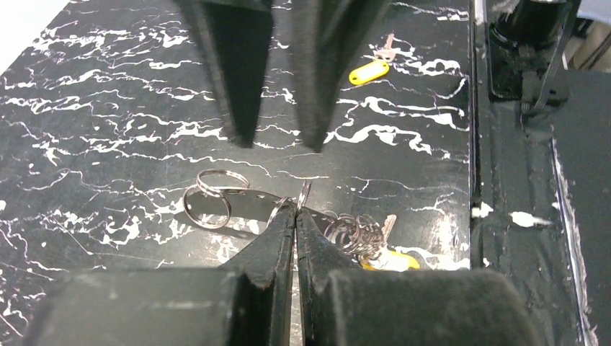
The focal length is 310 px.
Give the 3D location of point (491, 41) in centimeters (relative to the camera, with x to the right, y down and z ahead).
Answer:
(22.2, -15.6, 35.7)

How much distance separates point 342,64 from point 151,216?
0.282m

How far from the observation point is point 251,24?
0.406ft

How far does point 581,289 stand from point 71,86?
634 mm

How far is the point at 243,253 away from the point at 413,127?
27.8cm

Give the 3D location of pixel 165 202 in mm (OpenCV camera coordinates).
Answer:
(-142, 28, 328)

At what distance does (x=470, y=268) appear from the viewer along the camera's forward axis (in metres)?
0.252

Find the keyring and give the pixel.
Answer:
(207, 199)

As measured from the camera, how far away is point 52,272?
30.9 centimetres

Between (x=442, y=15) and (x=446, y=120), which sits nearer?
(x=446, y=120)

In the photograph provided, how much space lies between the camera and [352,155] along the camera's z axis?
319mm

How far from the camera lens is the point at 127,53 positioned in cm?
47.6

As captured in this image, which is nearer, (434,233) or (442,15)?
(434,233)

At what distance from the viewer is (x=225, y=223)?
11.94 inches

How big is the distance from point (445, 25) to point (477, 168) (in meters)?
0.207

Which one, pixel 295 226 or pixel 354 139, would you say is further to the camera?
pixel 354 139

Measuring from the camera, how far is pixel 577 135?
0.944ft

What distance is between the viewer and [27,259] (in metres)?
0.322
